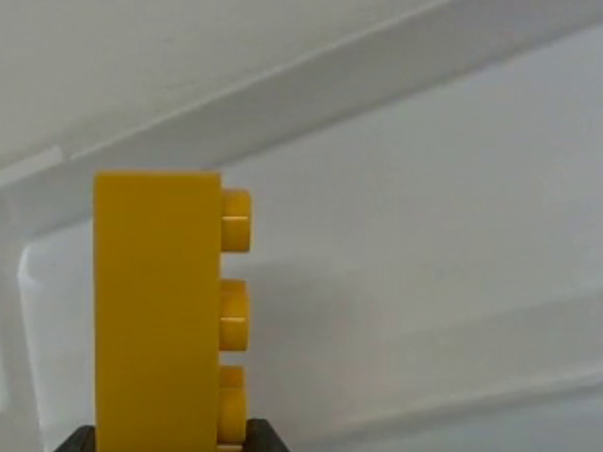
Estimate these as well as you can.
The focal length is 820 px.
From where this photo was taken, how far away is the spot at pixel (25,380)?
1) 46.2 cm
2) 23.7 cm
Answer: 2
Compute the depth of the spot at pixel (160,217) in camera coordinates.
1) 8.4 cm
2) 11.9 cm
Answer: 2
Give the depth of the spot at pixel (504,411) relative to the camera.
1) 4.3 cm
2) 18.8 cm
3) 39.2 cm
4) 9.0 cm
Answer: 2
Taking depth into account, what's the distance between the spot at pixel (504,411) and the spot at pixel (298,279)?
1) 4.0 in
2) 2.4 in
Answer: 2
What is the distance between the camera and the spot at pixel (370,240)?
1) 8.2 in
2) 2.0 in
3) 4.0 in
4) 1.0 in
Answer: 1
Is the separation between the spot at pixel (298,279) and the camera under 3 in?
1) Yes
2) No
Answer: 2
